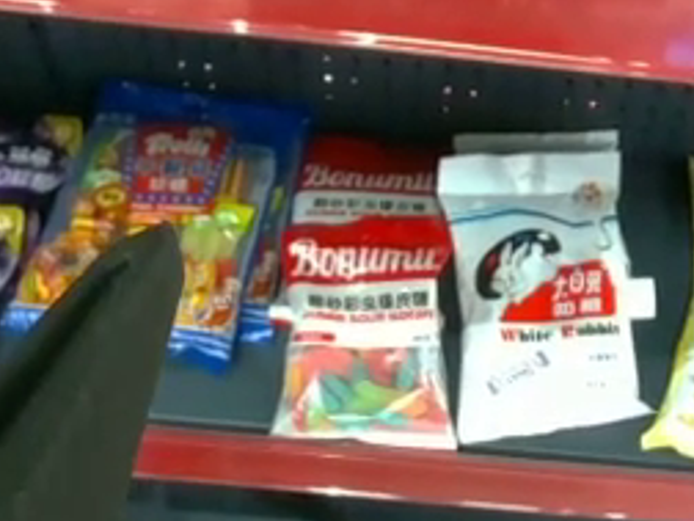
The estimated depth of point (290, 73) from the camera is 755 millimetres.
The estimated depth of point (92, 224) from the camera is 698 millimetres.
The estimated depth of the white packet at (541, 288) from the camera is 648 millimetres.
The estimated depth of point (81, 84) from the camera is 786 millimetres.
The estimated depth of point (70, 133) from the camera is 762 millimetres.
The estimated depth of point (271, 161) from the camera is 733 millimetres.
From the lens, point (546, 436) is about 623 millimetres away.
